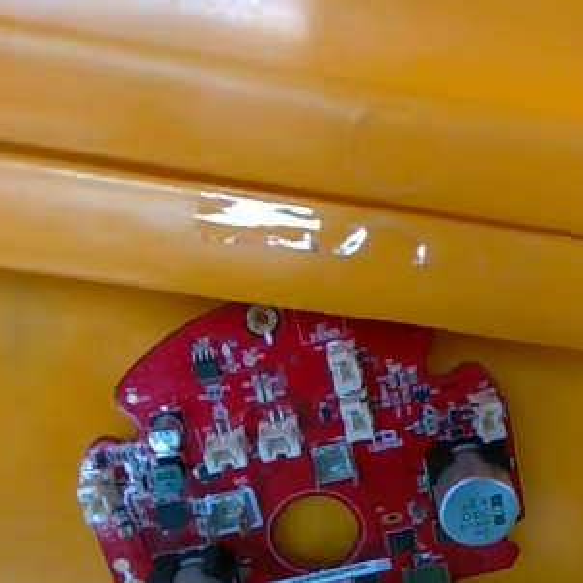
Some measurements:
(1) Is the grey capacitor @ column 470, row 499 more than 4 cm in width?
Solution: nope
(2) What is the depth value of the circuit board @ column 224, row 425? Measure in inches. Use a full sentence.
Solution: From where the picture was taken, the circuit board @ column 224, row 425 is about 6.2 in away.
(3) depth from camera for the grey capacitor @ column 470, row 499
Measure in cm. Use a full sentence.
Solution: The grey capacitor @ column 470, row 499 sits 15.0 cm from the camera.
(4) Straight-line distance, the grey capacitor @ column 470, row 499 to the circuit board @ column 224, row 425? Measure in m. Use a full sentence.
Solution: The direct distance between the grey capacitor @ column 470, row 499 and the circuit board @ column 224, row 425 works out to 0.052 m.
